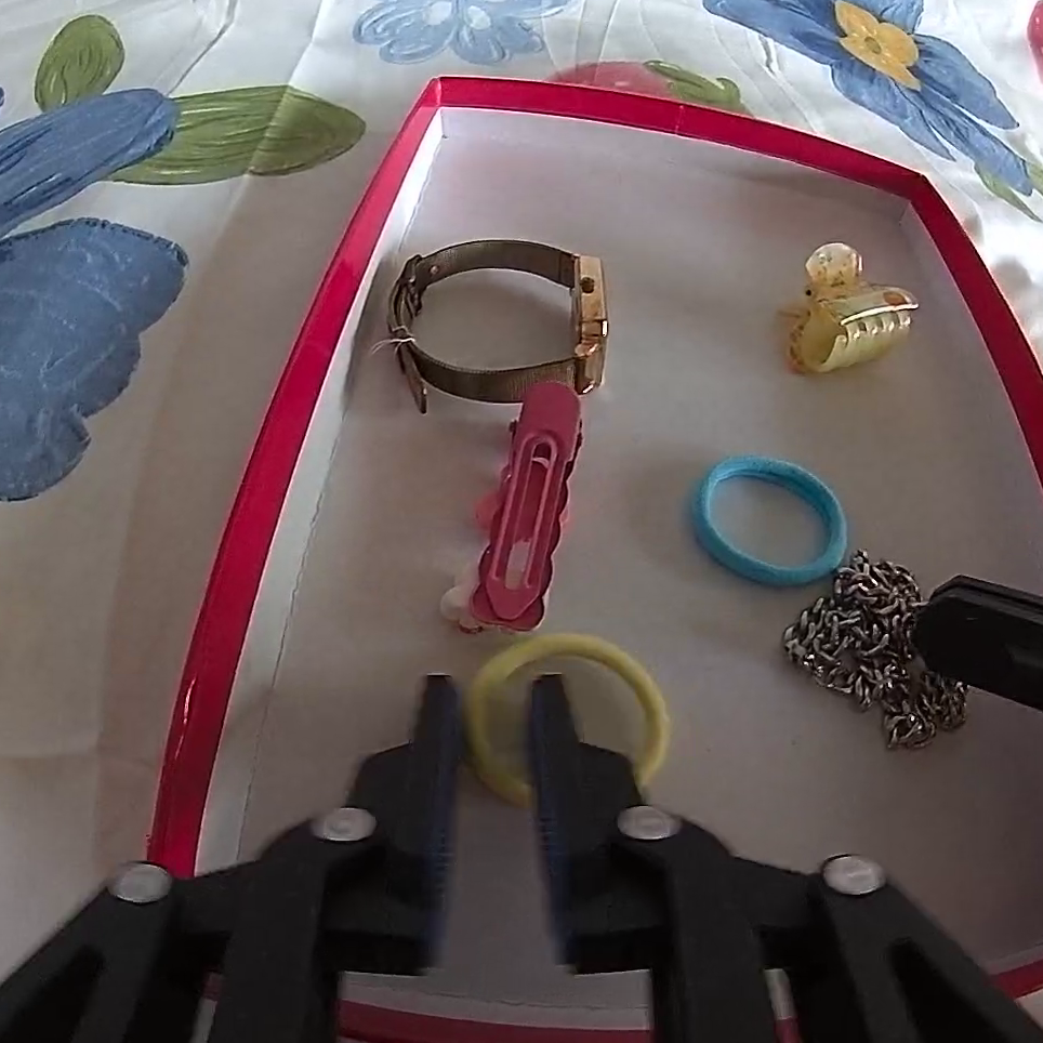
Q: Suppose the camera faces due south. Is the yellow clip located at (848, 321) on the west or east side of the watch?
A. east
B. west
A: B.
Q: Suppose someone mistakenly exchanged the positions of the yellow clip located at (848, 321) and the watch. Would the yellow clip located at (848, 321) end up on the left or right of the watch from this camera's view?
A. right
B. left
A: B.
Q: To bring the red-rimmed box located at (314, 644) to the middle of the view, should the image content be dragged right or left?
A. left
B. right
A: B.
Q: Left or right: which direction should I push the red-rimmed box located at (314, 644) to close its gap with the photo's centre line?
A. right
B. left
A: A.
